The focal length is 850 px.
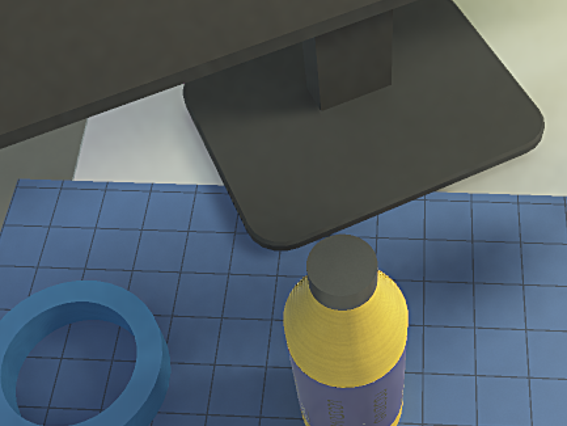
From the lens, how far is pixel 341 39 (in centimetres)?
54.8

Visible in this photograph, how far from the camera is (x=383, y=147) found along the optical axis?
57.3cm

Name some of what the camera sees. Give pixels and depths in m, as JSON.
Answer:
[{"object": "bottle", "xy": [347, 345], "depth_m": 0.372}]

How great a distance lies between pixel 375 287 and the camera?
0.360 m

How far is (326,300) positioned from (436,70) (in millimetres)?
302

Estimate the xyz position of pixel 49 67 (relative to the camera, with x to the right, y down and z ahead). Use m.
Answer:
(-0.123, -0.077, 0.462)

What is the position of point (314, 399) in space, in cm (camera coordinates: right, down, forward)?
(1.6, 9.1, 41.8)

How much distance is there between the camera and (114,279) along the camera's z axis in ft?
1.793

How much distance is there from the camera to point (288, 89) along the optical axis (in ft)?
1.998

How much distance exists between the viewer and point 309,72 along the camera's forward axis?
1.917 feet

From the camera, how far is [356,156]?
571 millimetres

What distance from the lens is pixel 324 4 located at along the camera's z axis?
1.652ft
